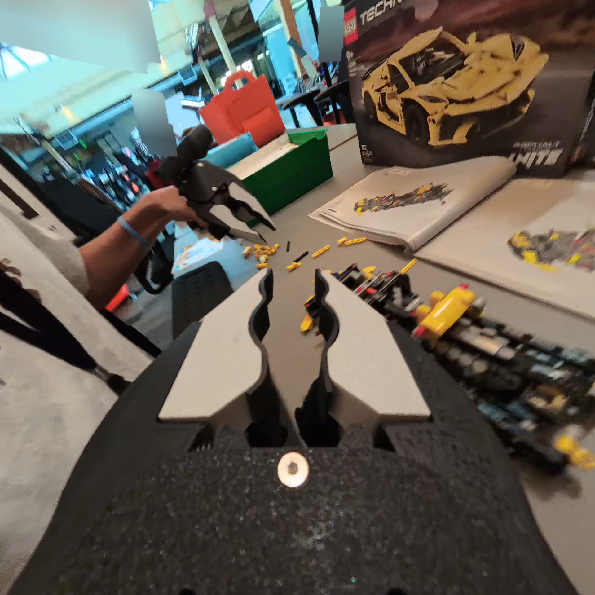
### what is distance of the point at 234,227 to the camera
Roughly 0.399 m.

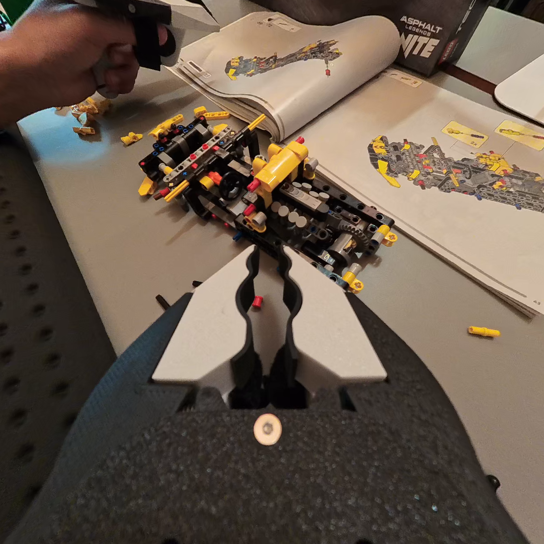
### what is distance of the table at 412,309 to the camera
Roughly 0.169 m.

